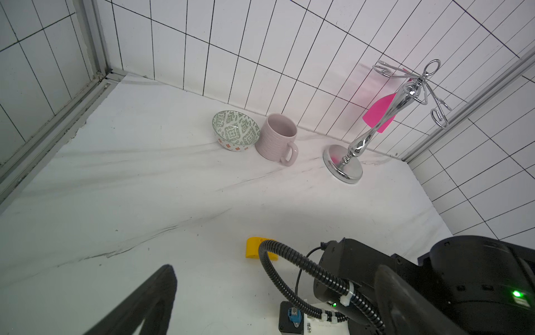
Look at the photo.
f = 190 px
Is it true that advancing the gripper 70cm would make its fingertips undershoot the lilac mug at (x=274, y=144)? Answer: no
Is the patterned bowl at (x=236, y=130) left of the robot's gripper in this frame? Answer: yes
